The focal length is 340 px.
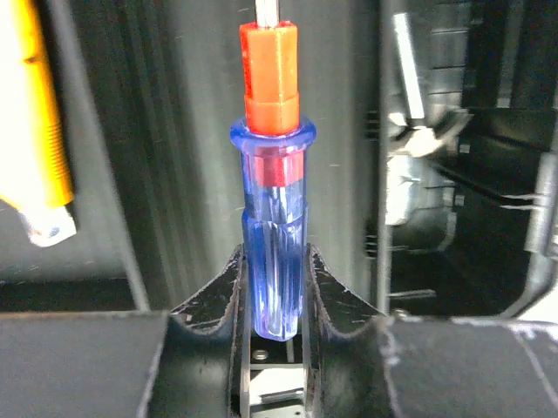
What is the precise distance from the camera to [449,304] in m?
0.283

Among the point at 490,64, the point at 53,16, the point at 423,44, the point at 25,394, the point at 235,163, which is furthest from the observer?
the point at 423,44

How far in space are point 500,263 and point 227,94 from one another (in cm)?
25.9

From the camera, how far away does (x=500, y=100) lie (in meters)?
0.259

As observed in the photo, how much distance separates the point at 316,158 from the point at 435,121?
178mm

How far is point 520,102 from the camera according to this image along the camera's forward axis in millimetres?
241

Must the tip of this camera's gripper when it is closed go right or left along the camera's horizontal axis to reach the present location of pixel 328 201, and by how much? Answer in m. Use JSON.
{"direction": "right", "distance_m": 0.028}

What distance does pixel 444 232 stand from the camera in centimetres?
35.0

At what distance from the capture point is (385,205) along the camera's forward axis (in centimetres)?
18.3

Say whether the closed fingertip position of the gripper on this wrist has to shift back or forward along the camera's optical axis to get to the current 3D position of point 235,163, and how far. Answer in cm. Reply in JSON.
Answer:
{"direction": "forward", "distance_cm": 3.8}

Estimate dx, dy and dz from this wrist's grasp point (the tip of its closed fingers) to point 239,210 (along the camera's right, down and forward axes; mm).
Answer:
(-24, -19, 47)

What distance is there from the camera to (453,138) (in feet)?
1.036

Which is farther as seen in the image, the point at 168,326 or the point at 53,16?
the point at 53,16

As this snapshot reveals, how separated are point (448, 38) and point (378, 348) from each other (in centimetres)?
32.6

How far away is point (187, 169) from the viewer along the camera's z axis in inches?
7.29

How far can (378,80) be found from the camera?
0.166 meters

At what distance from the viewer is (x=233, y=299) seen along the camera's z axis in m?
0.089

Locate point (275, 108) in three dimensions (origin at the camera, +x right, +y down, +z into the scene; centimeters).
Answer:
(-0.2, -2.6, 8.9)

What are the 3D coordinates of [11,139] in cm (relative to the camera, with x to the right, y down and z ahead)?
(-9.6, -2.5, 11.9)

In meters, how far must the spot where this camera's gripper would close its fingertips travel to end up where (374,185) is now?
0.074

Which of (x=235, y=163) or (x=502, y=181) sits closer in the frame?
(x=235, y=163)

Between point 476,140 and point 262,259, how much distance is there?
0.263m

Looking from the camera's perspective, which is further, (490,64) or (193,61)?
(490,64)

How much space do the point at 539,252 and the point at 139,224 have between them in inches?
10.56

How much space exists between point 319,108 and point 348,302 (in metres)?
0.122

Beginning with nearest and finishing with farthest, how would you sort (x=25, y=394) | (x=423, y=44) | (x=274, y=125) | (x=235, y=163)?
(x=25, y=394) → (x=274, y=125) → (x=235, y=163) → (x=423, y=44)

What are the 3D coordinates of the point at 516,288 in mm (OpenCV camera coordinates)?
(184, 62, 267)
